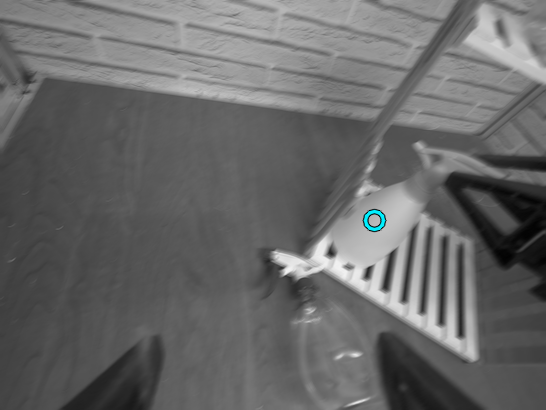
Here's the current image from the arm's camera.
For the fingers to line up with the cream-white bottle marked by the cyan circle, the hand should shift 13.3 cm right.
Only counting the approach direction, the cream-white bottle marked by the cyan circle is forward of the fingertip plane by 19.6 cm.
